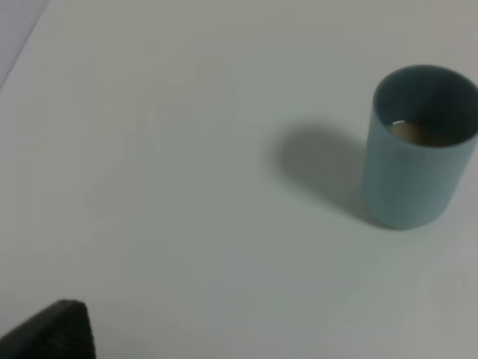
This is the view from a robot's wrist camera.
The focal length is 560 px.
(1) Any idea how wide the teal cup is? (in centimeters) Answer in a sentence.
Solution: The true width of the teal cup is 6.5 cm.
(2) how long the teal cup in real life
(in centimeters) Answer in a sentence.
Solution: At full length, the teal cup measures close to 11.0 cm.
(3) The teal cup is how far from the camera? (in centimeters) Answer in a sentence.
Solution: Looking through the camera, the teal cup is about 33.6 cm away.
